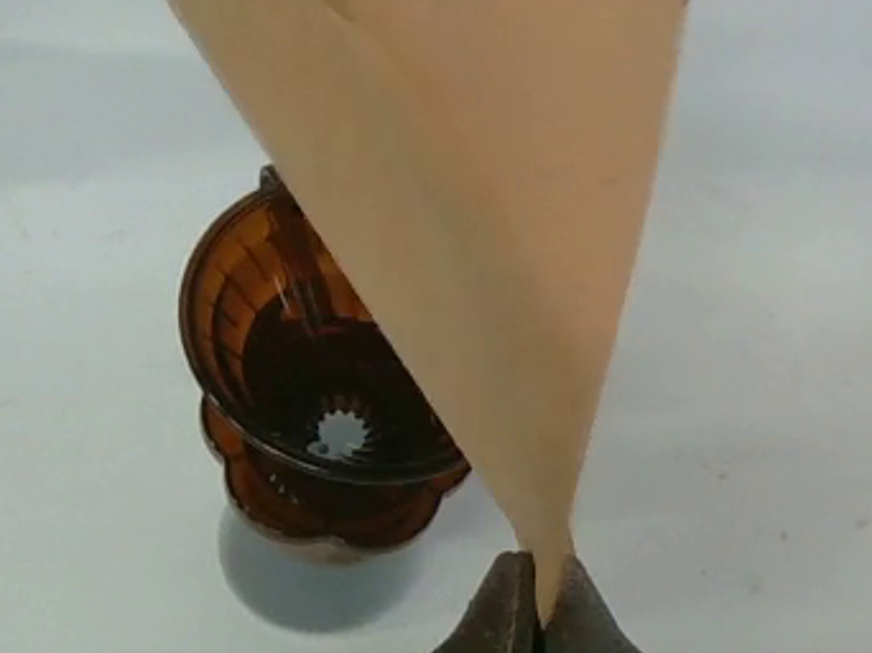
Q1. How far is the paper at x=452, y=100 from where the fingertips are? Roughly is fine.
A1. 71 mm

